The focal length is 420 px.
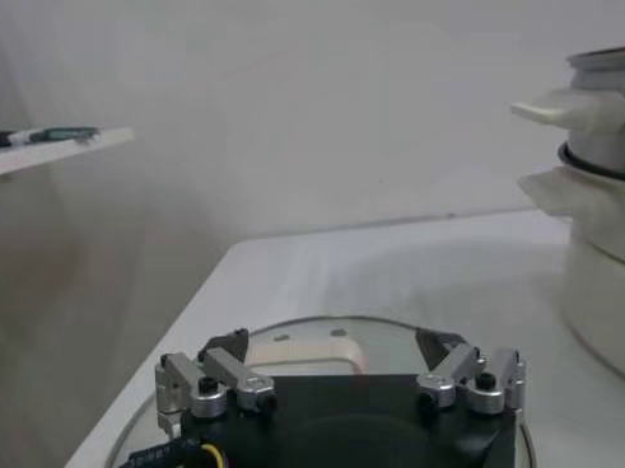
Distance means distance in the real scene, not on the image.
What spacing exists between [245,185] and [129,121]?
215 millimetres

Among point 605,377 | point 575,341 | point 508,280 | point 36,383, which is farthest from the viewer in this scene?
point 36,383

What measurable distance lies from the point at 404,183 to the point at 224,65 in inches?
12.98

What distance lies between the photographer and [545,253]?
0.500m

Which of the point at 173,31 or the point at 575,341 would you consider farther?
the point at 173,31

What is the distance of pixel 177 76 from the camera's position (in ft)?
2.137

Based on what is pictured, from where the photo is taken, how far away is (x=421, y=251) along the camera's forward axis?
1.850ft

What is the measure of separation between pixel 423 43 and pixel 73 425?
3.396 feet

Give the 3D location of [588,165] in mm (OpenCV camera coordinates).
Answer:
(185, -46, 282)

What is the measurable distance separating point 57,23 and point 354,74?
1.532ft

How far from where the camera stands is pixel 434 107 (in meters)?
0.620

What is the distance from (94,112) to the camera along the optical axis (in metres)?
0.686

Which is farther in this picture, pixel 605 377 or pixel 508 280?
pixel 508 280

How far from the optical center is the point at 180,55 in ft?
2.101

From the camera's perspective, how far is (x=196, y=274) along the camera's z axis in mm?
760

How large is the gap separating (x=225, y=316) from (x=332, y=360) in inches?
9.23

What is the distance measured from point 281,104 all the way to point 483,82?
293 mm

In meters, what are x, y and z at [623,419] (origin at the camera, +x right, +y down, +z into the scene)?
(0.198, 0.118, 0.265)

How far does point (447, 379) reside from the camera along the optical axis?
156mm

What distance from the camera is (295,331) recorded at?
405mm

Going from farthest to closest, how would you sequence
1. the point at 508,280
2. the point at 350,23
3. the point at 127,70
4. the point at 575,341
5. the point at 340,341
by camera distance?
the point at 127,70 > the point at 350,23 > the point at 508,280 > the point at 575,341 > the point at 340,341

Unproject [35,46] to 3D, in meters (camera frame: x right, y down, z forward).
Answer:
(-0.442, -0.298, 0.662)

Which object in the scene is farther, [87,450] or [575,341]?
[575,341]
